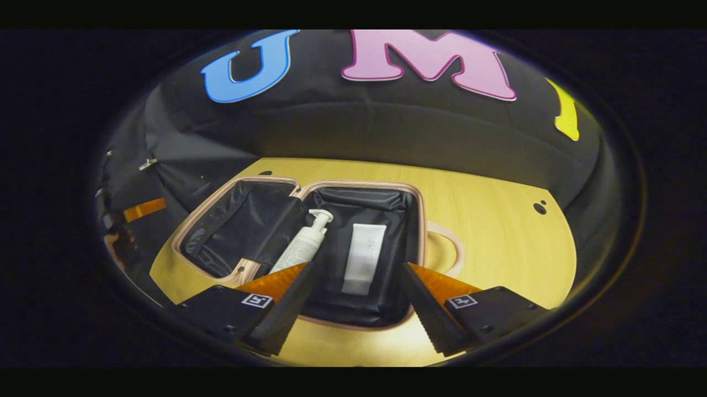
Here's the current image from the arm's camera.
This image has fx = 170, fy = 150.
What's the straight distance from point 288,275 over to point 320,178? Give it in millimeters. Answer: 398 mm
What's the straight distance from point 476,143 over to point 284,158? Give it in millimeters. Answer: 640 mm
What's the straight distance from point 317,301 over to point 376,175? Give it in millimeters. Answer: 362 mm
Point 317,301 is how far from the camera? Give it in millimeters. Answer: 219 mm
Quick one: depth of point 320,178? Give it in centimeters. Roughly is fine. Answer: 47 cm
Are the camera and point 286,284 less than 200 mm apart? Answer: yes
